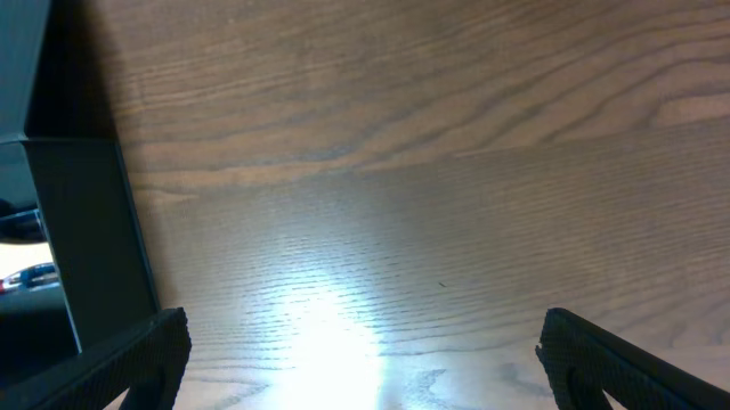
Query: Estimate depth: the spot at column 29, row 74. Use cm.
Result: 24.8
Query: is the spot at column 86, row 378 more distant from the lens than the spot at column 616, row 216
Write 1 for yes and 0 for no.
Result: 0
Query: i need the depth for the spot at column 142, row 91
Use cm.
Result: 30.6
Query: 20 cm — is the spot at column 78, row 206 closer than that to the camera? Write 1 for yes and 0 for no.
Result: 0
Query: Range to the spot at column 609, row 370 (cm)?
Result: 7.0
